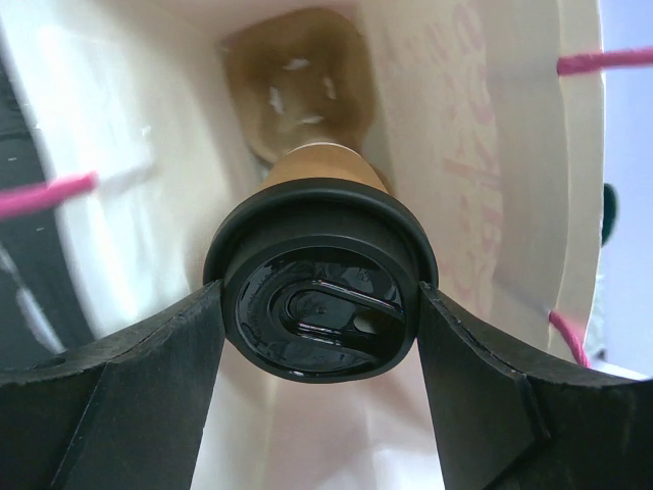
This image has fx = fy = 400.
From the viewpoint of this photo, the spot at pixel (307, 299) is 14 cm away.
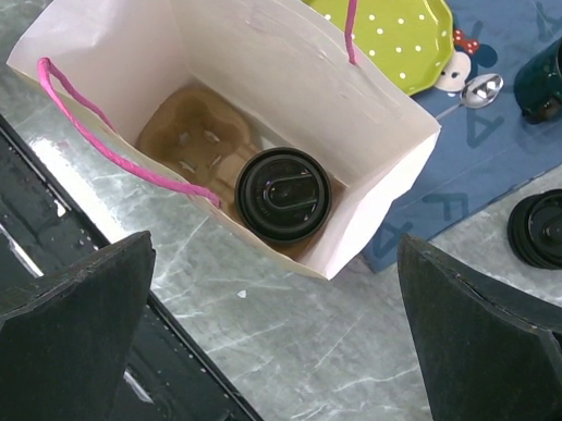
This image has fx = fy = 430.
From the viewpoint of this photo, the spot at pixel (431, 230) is 51 cm away.
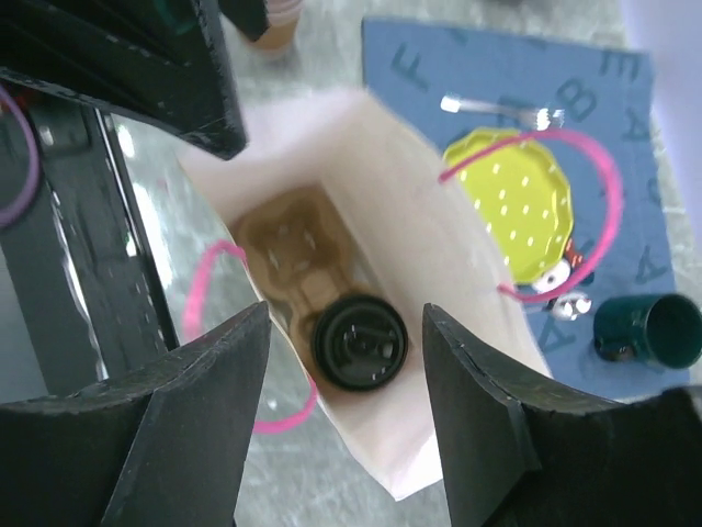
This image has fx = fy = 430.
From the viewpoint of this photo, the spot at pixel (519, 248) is 54 cm away.
